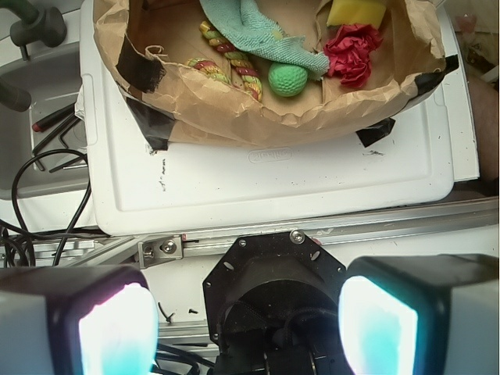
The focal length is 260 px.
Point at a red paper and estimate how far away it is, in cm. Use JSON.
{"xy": [350, 52], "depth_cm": 24.8}
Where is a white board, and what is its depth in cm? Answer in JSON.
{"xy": [273, 183], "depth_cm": 29.9}
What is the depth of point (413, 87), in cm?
16.1
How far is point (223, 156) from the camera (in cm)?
30.3
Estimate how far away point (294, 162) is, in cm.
29.6
